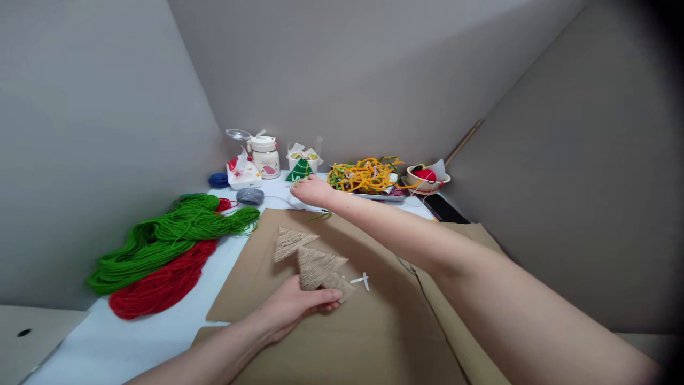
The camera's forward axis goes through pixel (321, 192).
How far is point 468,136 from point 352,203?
21.01 inches

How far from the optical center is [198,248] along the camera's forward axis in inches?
12.58

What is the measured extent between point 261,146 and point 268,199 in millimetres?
214

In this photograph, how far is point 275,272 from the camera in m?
0.32

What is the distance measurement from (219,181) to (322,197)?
359mm

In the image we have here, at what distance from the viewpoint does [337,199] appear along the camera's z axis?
31.0 cm

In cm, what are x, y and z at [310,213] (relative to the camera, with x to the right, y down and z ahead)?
(-3.0, 7.7, 45.5)

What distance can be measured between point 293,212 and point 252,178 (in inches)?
7.98

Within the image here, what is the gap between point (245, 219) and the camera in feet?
1.33

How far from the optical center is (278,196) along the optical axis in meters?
0.52

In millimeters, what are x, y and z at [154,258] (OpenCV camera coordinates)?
(-269, 141, 267)

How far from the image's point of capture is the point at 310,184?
37.6cm

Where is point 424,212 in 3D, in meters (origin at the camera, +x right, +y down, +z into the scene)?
(0.317, 0.081, 0.513)

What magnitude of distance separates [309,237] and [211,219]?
0.21 meters

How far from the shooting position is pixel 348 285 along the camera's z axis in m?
0.25

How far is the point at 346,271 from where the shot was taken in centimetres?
32.9

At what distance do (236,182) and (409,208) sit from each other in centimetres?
54.9

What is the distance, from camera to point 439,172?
1.827 ft
